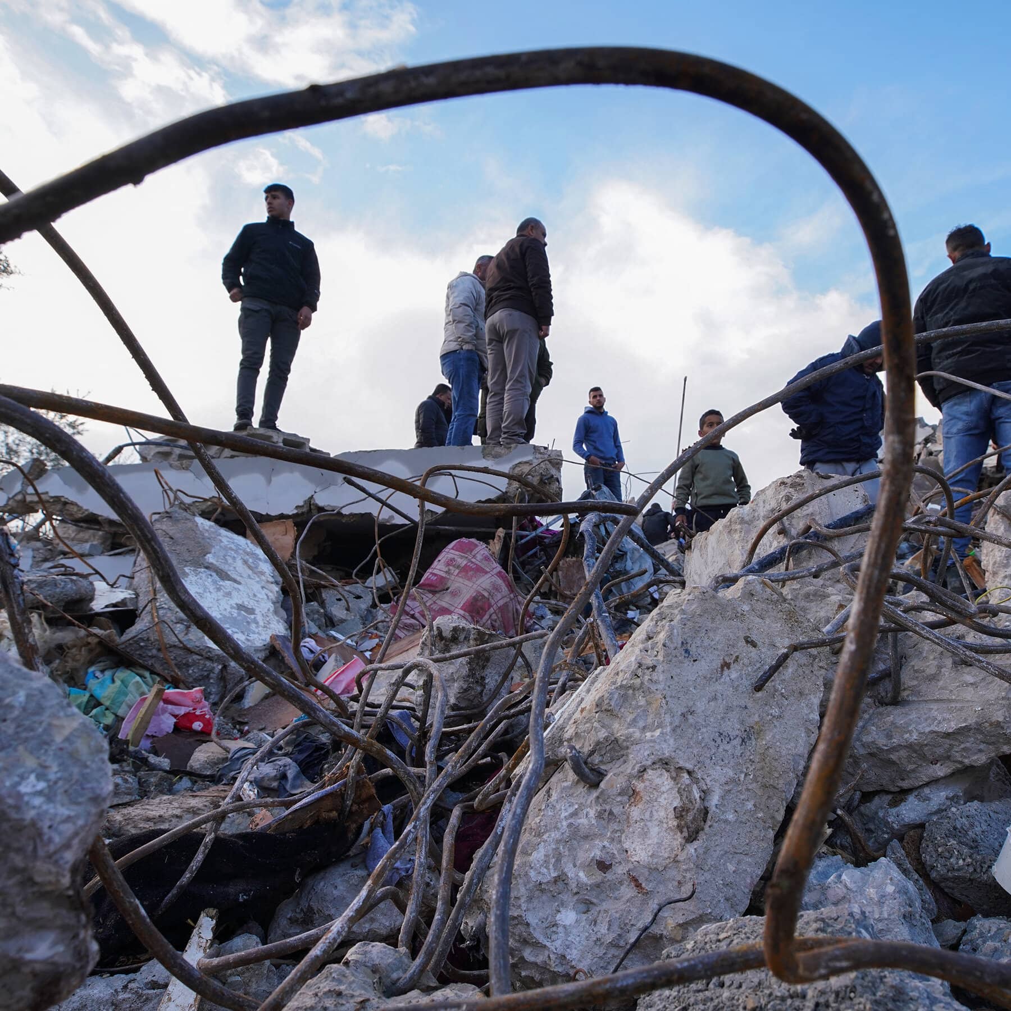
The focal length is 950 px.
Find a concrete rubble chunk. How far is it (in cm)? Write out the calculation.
Location: (663, 784)
Edges: (530, 985), (778, 593)
Apparent size = sqrt((778 - 530)^2 + (985 - 593)^2) = 464 px
Actual size ≈ 140.6 cm
Depth = focal length * actual size / apparent size = 950 * 140.6 / 464 = 287.9 cm
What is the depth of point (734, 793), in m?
2.87
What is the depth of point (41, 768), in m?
2.16
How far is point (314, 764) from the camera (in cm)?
365.0
